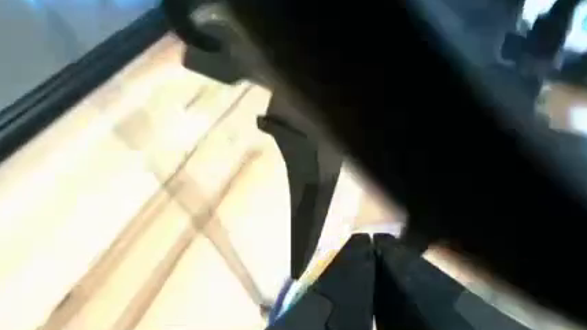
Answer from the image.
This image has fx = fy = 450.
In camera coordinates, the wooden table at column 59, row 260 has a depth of 34.7 cm.
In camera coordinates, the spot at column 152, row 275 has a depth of 34.3 cm.
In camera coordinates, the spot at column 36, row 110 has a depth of 45.2 cm.
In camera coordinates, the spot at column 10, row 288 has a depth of 32.8 cm.
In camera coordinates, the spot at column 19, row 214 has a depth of 37.7 cm.
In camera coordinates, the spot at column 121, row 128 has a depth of 46.5 cm.
